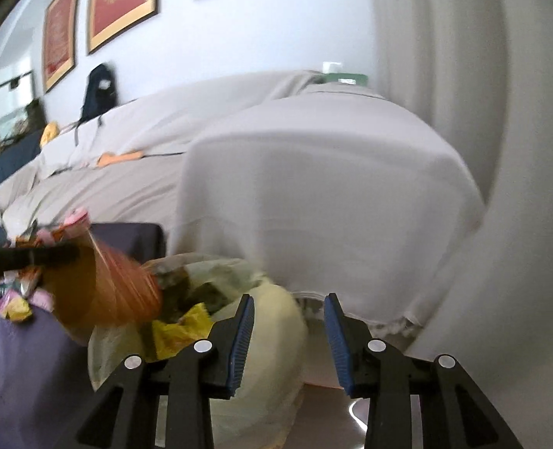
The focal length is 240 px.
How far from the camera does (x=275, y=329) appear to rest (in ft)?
0.610

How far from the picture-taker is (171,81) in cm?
100.5

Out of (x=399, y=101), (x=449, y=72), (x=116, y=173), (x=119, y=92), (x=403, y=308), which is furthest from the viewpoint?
(x=119, y=92)

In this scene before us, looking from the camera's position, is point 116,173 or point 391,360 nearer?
point 391,360

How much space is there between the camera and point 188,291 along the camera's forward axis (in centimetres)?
25.1

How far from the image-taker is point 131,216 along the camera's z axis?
0.478m

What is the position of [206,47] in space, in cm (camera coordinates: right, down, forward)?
(-34.4, -85.6, 88.0)

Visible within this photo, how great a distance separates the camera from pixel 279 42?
0.815 metres

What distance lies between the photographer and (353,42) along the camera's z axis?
0.740m

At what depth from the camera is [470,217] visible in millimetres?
159

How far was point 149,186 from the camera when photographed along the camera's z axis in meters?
0.599

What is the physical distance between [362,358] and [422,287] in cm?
20.6

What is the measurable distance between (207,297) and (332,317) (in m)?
0.192

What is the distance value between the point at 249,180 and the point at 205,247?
11.0 centimetres

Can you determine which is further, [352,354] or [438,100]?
[438,100]

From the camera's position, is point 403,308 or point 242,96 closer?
point 403,308

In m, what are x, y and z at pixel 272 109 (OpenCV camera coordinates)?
(-0.007, -0.147, 0.280)

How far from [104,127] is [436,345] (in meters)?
1.507

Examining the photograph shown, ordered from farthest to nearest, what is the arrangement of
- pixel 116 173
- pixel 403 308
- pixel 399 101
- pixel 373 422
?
pixel 116 173
pixel 399 101
pixel 403 308
pixel 373 422

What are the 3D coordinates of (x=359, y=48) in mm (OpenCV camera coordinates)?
(327, -741, 747)

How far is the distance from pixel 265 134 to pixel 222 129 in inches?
2.10

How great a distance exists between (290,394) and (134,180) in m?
0.745

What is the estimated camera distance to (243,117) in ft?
0.827
